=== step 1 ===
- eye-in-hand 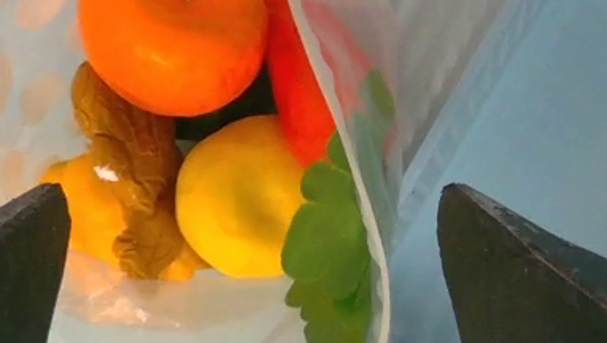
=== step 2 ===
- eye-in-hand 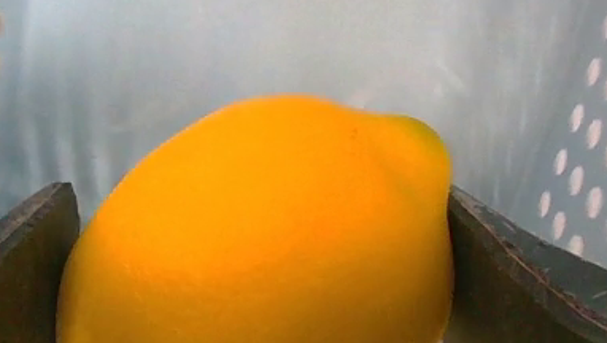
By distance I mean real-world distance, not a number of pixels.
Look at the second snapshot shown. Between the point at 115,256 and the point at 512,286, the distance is 0.06 m.
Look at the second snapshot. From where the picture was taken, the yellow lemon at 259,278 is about 0.11 m away.
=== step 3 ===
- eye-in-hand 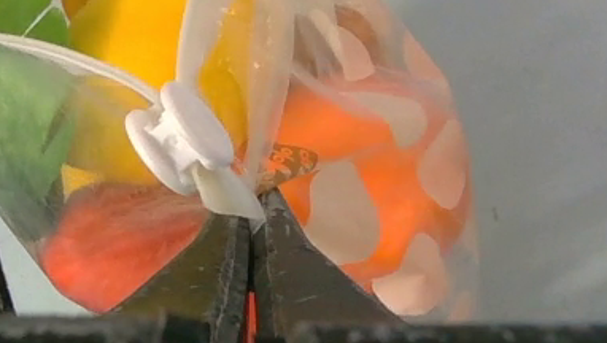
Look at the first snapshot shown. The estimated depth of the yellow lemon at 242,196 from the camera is 0.28 m.
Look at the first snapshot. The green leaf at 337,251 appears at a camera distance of 0.19 m.
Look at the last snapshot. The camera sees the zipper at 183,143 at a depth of 0.11 m.
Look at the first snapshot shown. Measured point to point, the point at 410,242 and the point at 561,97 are 0.10 m apart.
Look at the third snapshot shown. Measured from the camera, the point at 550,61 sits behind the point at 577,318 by 0.06 m.
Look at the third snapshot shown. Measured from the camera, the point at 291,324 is 0.08 m away.
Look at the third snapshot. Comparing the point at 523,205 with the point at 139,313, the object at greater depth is the point at 523,205.
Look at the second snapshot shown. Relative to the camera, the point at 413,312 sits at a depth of 0.12 m.
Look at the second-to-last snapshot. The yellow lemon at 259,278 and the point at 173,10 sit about 0.15 m from each other.
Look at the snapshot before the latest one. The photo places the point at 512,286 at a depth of 0.10 m.
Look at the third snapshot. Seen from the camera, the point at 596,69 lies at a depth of 0.39 m.
